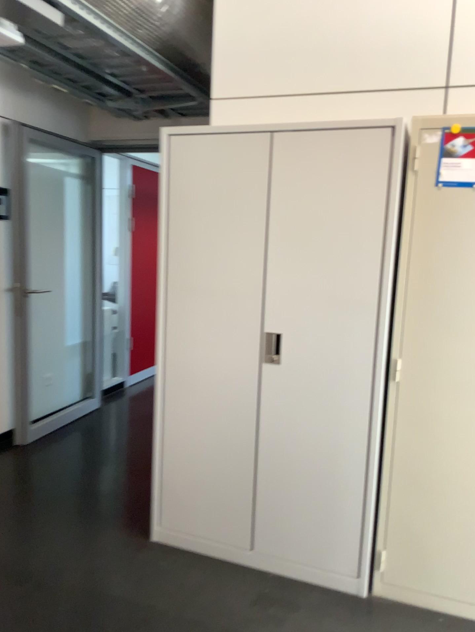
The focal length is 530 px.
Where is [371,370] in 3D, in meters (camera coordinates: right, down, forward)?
(0.52, 0.21, 2.04)

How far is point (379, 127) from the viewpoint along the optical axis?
6.34ft

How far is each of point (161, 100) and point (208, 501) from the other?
96.2 inches

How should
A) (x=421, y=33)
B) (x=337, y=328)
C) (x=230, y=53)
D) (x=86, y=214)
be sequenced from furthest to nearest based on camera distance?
(x=86, y=214)
(x=230, y=53)
(x=421, y=33)
(x=337, y=328)

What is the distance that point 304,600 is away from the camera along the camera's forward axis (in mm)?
2118

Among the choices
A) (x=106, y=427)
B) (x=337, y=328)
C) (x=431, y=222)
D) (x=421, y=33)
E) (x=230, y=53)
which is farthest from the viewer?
(x=106, y=427)

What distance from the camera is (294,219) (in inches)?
82.1

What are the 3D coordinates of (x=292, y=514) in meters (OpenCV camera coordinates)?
(0.23, 0.84, 2.23)

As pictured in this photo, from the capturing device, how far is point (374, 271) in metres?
1.99

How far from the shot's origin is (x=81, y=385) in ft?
14.3

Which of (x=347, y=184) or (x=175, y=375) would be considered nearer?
(x=347, y=184)

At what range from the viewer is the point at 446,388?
1982 mm

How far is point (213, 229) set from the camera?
222cm

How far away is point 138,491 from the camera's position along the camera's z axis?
9.63ft

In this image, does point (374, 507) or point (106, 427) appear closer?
point (374, 507)

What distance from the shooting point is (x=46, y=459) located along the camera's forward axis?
3.32 metres

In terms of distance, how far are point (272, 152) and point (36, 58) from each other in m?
1.51

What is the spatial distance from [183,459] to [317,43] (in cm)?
203

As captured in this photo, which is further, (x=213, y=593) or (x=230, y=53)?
(x=230, y=53)

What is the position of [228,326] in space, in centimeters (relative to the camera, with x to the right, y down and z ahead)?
(-4, 4, 224)

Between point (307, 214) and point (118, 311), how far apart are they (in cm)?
321

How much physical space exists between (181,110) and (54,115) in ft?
3.20

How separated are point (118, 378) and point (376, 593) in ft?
10.9
